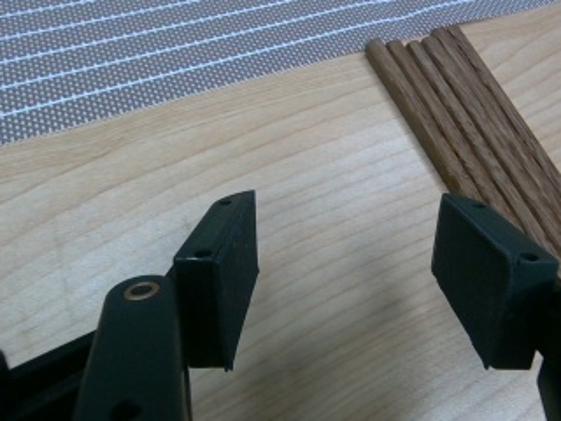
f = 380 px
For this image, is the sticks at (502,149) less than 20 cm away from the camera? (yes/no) Yes.
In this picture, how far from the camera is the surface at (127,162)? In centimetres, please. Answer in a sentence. The camera sees the surface at (127,162) at a depth of 13 cm.
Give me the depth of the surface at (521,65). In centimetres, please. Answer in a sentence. The depth of the surface at (521,65) is 16 cm.
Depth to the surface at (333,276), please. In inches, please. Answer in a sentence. Along the camera's viewing axis, the surface at (333,276) is 5 in out.
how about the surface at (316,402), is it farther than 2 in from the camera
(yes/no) Yes.
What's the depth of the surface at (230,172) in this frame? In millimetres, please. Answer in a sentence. From where the picture was taken, the surface at (230,172) is about 133 mm away.
